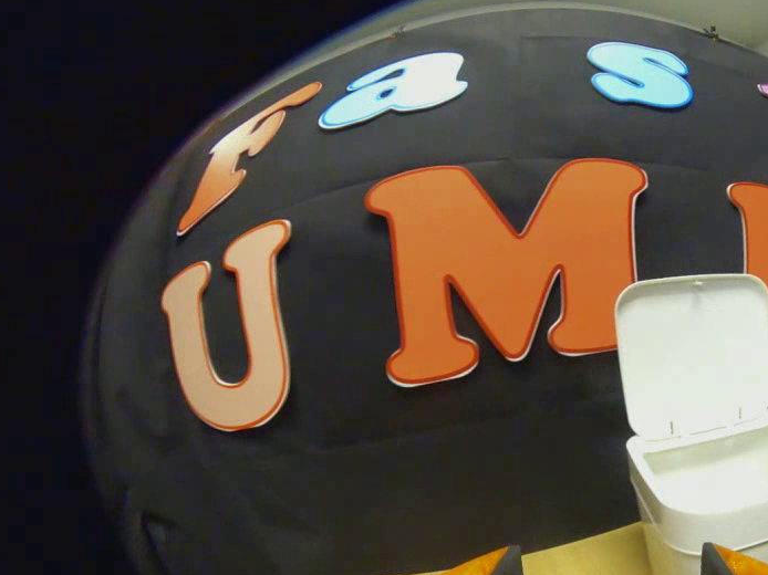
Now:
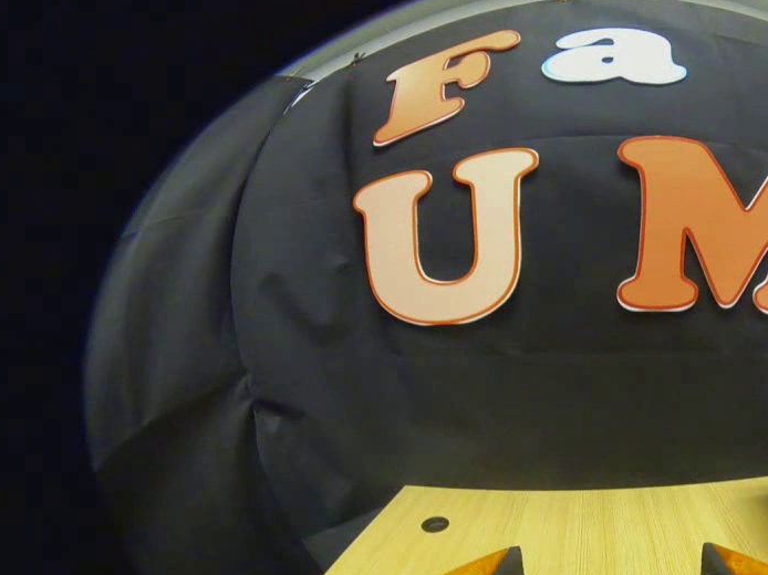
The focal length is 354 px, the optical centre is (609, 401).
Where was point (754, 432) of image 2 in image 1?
[594, 491]
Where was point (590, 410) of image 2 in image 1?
[401, 498]
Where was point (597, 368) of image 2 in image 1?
[390, 454]
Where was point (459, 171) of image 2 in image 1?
[227, 258]
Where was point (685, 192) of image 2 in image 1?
[442, 232]
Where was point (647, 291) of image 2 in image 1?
[419, 361]
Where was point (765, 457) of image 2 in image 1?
[612, 516]
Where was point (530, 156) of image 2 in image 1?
[283, 228]
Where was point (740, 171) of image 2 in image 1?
[511, 190]
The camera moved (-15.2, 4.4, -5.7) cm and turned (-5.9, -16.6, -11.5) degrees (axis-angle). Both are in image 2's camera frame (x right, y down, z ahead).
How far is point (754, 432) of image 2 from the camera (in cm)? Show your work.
Same point in image 1: (594, 491)
Lens distortion: too large to triangulate
Depth: about 59.8 cm
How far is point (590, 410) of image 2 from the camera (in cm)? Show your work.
Same point in image 1: (401, 498)
Lens distortion: too large to triangulate
Depth: about 56.5 cm
